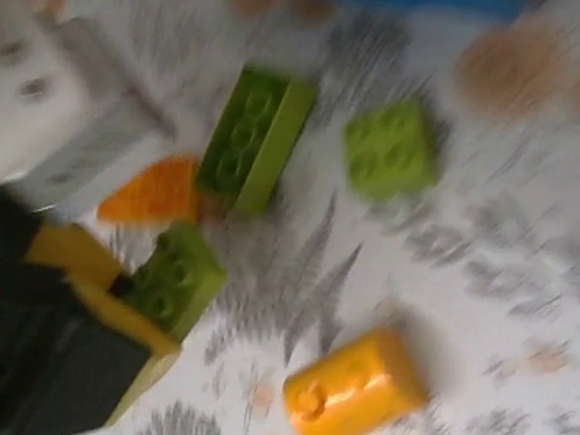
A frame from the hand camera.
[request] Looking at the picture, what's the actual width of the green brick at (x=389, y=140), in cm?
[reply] about 3.7 cm
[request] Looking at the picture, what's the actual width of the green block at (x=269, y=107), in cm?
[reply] about 3.8 cm
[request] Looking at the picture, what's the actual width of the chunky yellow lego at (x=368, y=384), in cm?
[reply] about 3.1 cm
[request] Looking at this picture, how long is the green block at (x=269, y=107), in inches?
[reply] about 2.5 in
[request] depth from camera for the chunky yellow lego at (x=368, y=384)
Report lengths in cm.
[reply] about 22.9 cm
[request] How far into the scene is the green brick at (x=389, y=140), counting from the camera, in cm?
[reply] about 25.1 cm
